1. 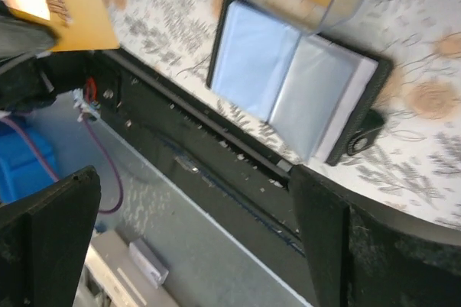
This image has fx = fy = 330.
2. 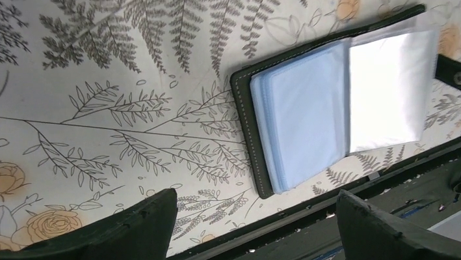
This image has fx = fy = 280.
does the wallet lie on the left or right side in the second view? right
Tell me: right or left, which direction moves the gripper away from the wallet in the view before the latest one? left
